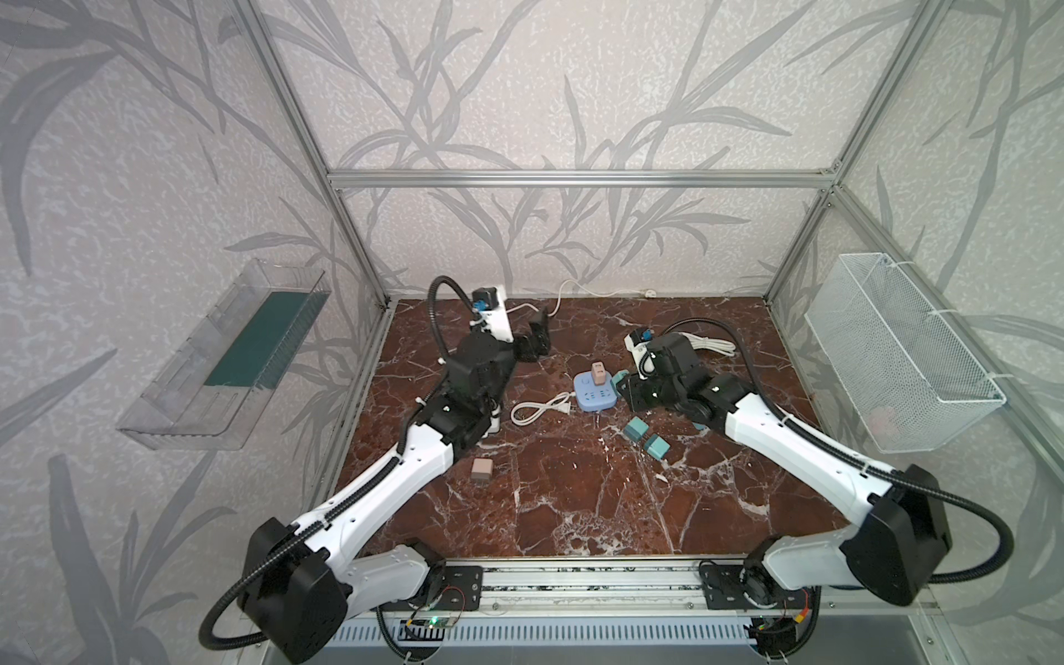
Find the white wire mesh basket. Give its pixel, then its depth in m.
(902, 390), 0.790 m
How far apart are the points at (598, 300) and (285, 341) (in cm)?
82.6
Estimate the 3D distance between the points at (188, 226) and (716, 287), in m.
1.252
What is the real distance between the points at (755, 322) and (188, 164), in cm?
129.8
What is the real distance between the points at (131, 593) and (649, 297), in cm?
120.1
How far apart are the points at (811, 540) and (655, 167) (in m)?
0.808
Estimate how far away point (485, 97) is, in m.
0.856
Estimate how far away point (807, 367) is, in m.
1.126
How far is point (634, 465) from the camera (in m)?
0.916
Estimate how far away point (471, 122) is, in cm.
89.6
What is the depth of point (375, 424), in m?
0.982
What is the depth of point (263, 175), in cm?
79.8
